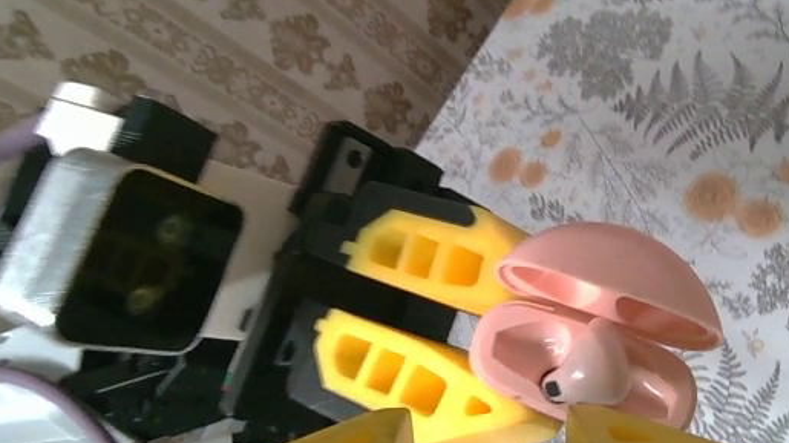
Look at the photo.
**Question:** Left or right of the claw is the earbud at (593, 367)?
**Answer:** right

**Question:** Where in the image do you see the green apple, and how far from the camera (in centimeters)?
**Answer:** No green apple in this image

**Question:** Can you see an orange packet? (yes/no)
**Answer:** No

